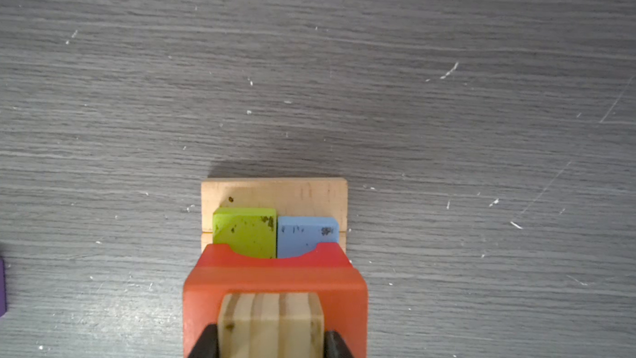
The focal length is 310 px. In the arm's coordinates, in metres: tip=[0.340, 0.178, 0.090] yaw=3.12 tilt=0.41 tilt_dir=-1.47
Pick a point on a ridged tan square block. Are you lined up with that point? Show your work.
Ridged tan square block: pixel (271, 326)
Where the gripper would land: (275, 344)
Offset right in the image ≈ 0.000 m
Offset up in the image ≈ 0.012 m
Image right, in the arm's axes = (cos(yaw), sin(yaw)) = (cos(3.12), sin(3.12)) = (-1.000, 0.022)
Image up, in the arm's axes = (-sin(yaw), cos(yaw)) = (-0.022, -1.000)
Move = offset right × image right + offset up × image up = 0.000 × (-1.000, 0.022) + 0.012 × (-0.022, -1.000) = (0.000, -0.012) m
New position = tip + move = (0.340, 0.178) + (0.000, -0.012) = (0.340, 0.166) m
Length of the move = √(0.000² + (-0.012)²) = 0.012 m
Lined up (within 0.02 m)? 0.012 < 0.02, so yes
